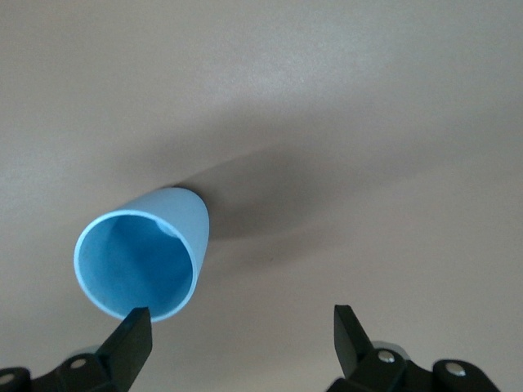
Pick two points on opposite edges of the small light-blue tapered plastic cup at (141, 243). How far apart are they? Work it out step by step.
Real size ~ 7.9 cm
Edges: (123, 205), (175, 313)
Size in the image = sqrt((175 - 123)**2 + (313 - 205)**2) = 120 px
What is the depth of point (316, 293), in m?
0.323
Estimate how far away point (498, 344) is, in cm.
33.4
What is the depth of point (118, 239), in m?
0.265
